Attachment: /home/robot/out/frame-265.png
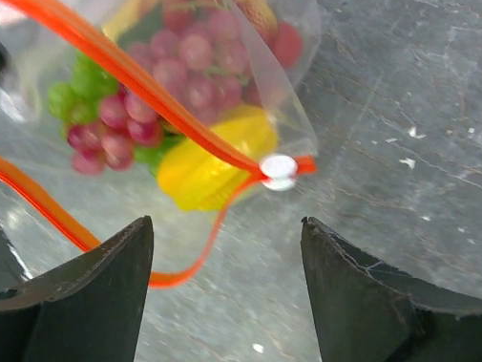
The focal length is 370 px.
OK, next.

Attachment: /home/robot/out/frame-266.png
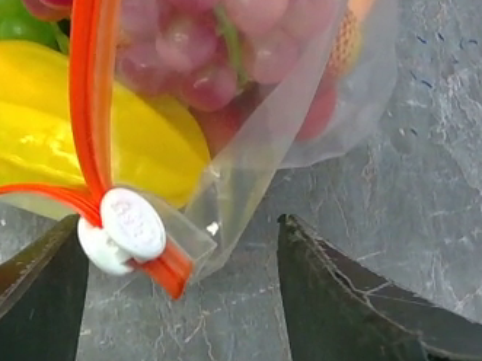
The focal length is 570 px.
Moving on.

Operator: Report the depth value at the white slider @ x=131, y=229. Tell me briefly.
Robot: Roughly 11.5 cm.
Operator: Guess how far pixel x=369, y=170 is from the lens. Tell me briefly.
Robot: 30.9 cm, roughly.
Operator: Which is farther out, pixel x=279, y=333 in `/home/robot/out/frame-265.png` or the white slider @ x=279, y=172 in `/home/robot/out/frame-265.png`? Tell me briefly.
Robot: That would be pixel x=279, y=333 in `/home/robot/out/frame-265.png`.
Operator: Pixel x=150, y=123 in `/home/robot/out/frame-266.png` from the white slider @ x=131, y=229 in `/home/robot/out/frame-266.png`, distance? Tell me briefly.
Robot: My estimate is 7.0 cm.
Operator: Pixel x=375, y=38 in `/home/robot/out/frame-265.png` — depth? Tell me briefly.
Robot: Roughly 31.4 cm from the viewpoint.
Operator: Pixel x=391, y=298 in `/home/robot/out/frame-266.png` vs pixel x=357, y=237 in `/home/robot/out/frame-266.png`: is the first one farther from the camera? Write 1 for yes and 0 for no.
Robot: 0
